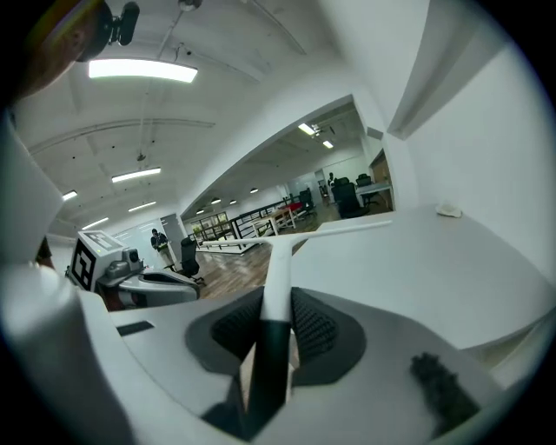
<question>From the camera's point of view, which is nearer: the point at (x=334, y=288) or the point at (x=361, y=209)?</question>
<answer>The point at (x=334, y=288).</answer>
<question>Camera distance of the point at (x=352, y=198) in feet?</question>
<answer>8.4 ft.</answer>
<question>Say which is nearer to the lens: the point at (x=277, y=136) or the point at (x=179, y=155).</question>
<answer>The point at (x=277, y=136).</answer>
